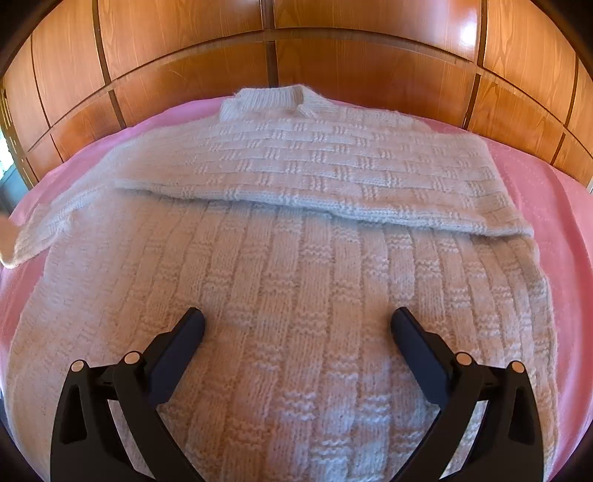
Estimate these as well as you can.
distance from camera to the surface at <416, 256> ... 5 in
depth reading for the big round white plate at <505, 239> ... big round white plate not found
